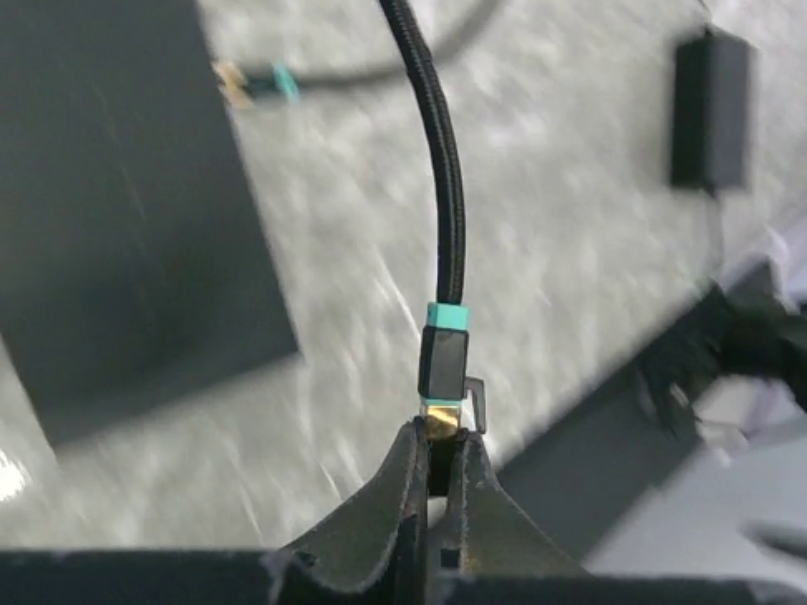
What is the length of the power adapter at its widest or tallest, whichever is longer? 107 mm
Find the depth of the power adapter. 440 mm
